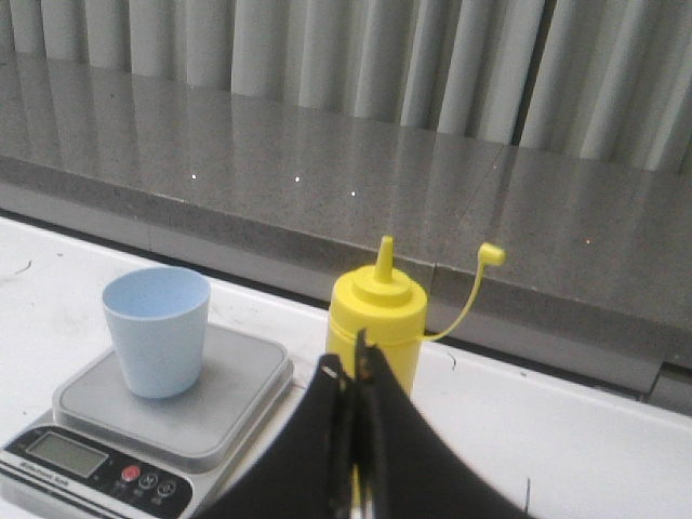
Prompt: What depth would a depth sensor at the camera report for point [187, 366]? Reply in plain English.
Response: Point [187, 366] sits 40.2 centimetres from the camera.

Prompt: How far from the camera would you say the seasoning bottle is? Reply in plain English. Write "None" for anything that's not in the picture.
Response: Seen from the camera, the seasoning bottle lies at a depth of 32.1 centimetres.

Prompt: Which is nearest the camera out of the cup and point [26, 320]? Reply in plain English. Write "None" for anything that's not in the picture.
Response: Out of the cup and point [26, 320], closest to the camera is the cup.

Prompt: Where along the depth axis is point [38, 437], counting from the camera? Reply in plain English.
Response: In camera coordinates, point [38, 437] has a depth of 38.7 centimetres.

